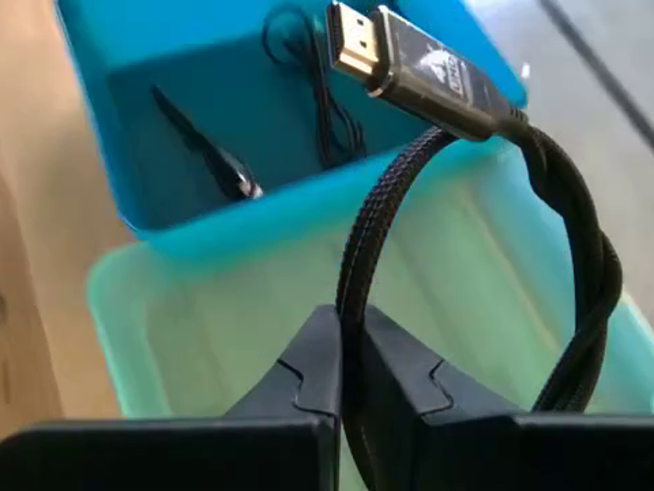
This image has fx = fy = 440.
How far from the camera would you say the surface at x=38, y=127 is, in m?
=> 0.299
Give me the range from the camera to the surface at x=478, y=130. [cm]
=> 10.1
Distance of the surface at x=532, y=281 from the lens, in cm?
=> 29.6
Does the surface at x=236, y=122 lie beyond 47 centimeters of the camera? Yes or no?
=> no
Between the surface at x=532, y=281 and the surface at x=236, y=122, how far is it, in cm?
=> 23.3
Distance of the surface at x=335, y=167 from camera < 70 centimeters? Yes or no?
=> yes
